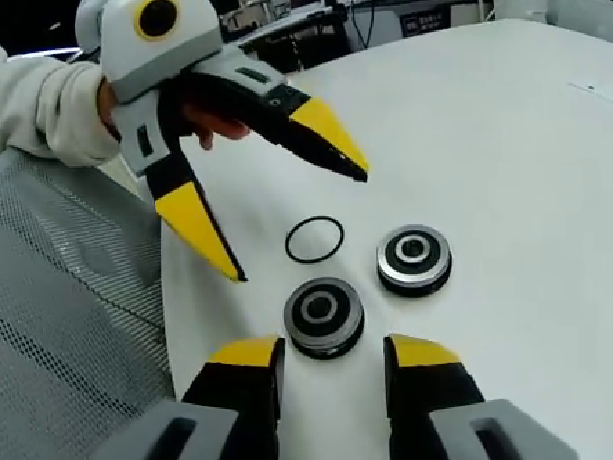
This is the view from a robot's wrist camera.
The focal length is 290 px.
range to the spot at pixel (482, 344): 0.12 m
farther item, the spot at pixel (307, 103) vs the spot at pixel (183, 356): The spot at pixel (183, 356)
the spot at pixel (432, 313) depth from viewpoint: 0.14 m
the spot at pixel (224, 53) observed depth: 0.16 m
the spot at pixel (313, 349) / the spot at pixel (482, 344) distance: 0.09 m
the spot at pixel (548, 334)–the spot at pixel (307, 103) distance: 0.18 m
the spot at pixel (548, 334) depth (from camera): 0.11 m
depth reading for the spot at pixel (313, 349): 0.14 m
